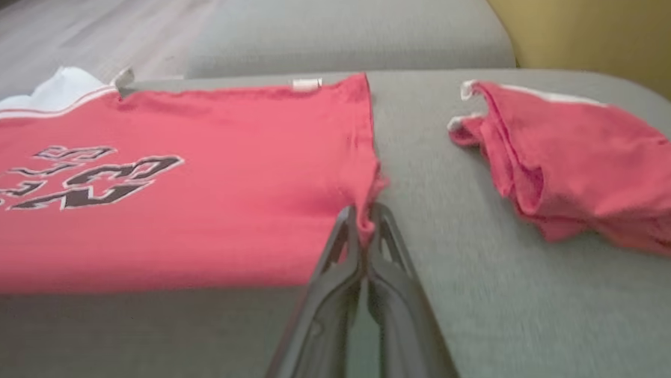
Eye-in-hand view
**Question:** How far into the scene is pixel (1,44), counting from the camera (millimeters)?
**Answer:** 1697 mm or so.

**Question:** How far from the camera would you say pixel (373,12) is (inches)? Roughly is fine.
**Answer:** I'd say 24 in.

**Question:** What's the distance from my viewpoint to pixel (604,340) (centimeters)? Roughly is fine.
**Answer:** Somewhere near 19 cm.

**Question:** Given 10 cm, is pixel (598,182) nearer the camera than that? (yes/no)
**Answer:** No

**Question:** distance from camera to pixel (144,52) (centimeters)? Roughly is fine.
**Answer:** Pixel (144,52) sits about 147 cm away.

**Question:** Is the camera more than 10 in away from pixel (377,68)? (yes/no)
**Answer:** Yes

